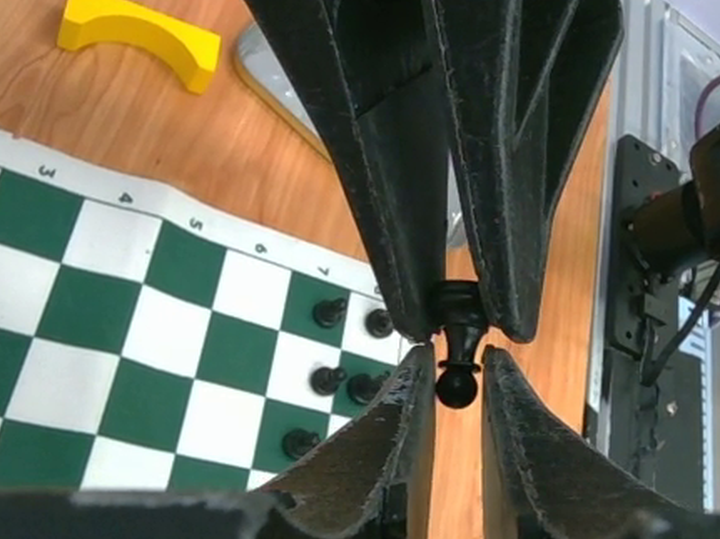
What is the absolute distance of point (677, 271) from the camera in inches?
21.03

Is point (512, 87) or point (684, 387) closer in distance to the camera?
point (512, 87)

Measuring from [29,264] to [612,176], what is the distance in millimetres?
432

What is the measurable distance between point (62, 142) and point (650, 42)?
549mm

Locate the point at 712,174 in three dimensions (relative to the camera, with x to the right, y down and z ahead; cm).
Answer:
(24.0, -6.5, 46.3)

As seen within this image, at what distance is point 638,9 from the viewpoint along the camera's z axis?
0.69 meters

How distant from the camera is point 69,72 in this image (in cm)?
39.6

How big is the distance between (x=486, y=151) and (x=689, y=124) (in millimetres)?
630

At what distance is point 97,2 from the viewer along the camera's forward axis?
0.39 metres

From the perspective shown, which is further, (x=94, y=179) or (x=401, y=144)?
(x=94, y=179)

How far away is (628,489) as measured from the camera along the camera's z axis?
0.07m

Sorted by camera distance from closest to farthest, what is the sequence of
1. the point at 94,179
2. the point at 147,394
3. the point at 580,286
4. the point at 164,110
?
the point at 147,394 → the point at 94,179 → the point at 164,110 → the point at 580,286

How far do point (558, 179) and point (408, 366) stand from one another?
5.2 centimetres

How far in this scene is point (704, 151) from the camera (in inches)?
18.58

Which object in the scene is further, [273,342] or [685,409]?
[685,409]

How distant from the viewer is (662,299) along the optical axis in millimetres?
543

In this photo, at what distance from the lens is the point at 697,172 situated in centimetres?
47.9

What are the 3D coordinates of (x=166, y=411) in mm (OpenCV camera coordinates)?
(-90, 67, 358)

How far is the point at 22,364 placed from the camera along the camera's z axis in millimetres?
339

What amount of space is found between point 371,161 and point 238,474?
269mm

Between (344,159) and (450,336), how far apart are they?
39 millimetres

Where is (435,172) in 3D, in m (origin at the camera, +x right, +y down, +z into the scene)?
(0.016, -0.020, 0.149)

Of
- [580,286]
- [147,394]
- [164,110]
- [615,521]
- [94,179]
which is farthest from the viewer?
[580,286]
